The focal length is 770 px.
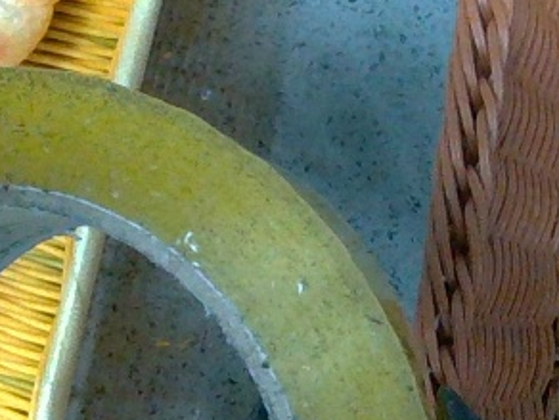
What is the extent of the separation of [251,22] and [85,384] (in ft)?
0.474

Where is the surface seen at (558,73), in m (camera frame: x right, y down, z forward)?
(0.081, -0.039, 0.222)

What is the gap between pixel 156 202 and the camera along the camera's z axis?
93 millimetres

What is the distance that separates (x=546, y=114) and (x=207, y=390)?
13.8cm

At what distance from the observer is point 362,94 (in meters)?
0.267

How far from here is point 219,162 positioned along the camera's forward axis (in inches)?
3.68

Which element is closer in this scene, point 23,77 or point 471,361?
point 23,77

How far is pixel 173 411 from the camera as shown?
0.257 metres

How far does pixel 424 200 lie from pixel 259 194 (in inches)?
6.60

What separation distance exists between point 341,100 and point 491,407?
12.1 centimetres

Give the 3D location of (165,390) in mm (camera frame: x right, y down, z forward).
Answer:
(-39, 62, 259)

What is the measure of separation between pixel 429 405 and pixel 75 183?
0.168 ft

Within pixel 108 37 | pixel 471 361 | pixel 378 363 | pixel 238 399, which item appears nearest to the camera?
pixel 378 363

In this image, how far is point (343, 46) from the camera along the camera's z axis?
273mm

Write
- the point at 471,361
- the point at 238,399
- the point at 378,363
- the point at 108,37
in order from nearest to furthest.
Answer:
the point at 378,363, the point at 471,361, the point at 238,399, the point at 108,37

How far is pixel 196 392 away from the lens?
257mm

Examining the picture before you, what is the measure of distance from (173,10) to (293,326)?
228 millimetres

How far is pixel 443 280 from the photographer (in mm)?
181

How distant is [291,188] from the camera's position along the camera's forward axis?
92mm

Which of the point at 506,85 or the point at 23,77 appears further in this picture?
the point at 506,85

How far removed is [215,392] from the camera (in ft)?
0.837

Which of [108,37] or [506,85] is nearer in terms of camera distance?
[506,85]

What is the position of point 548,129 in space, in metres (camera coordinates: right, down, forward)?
(0.076, -0.023, 0.217)
